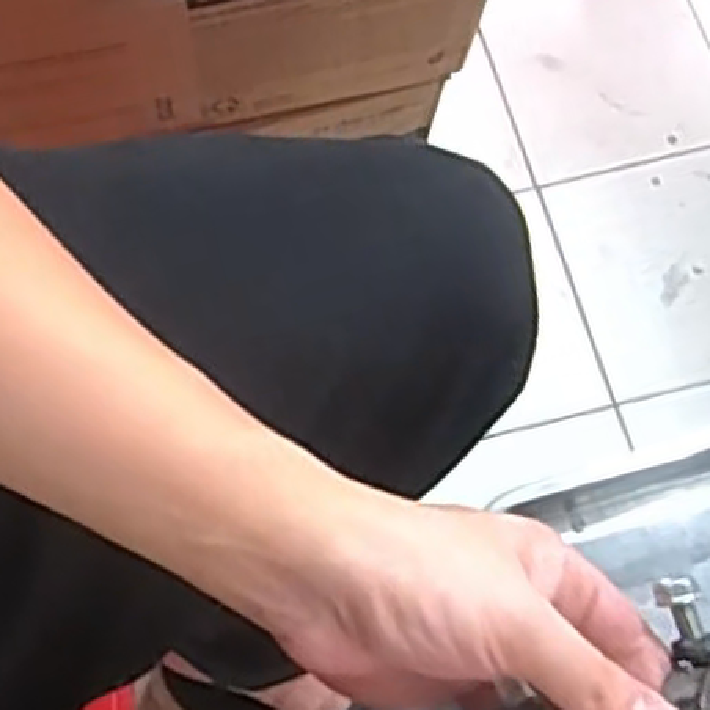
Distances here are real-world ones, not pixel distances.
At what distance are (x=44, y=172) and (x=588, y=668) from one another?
0.251 metres

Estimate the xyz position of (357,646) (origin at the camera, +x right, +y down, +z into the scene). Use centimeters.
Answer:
(0.0, 8.4, 33.6)

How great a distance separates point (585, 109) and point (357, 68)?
0.401m

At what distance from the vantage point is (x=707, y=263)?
100.1cm

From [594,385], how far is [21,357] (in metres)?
0.732

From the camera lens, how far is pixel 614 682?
13.33 inches

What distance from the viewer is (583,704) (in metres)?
0.334

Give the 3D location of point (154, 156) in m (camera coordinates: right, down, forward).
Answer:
(-0.077, -0.076, 0.417)

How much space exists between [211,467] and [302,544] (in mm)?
34

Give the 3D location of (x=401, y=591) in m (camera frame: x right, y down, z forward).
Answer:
(0.012, 0.065, 0.324)

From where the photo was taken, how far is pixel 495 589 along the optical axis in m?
0.328

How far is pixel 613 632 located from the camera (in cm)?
36.2

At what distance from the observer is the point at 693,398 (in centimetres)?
96.5

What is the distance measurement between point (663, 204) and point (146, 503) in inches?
30.92

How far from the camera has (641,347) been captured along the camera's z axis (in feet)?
3.205

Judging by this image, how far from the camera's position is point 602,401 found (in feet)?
3.164

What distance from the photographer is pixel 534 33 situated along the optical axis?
1040 millimetres
